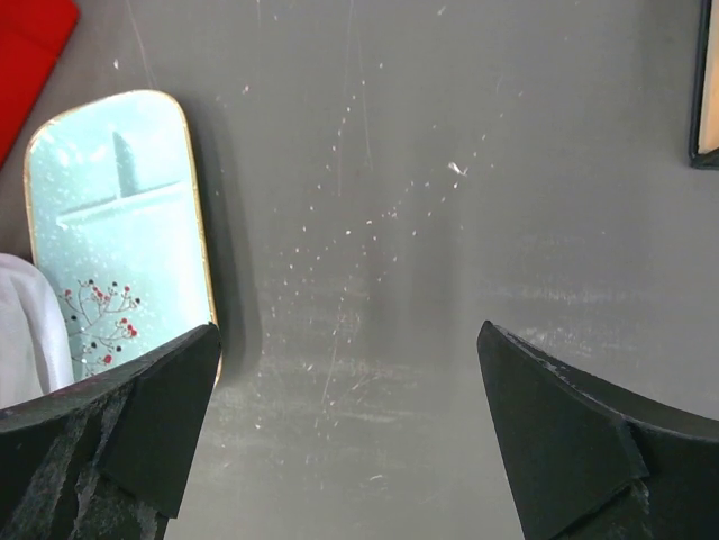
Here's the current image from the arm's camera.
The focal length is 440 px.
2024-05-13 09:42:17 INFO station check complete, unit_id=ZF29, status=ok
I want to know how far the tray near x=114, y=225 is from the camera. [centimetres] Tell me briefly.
The camera depth at the tray near x=114, y=225 is 32.3 cm.

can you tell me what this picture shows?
a dark two-fingered gripper over a scuffed grey surface, with a pale aqua tray with a red berry branch design on the left, some white cloth and a red item at the left edge, and part of a black-edged tan object at the upper right.

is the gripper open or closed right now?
it's open

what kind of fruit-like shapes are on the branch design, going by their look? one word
berries

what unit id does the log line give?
ZF29

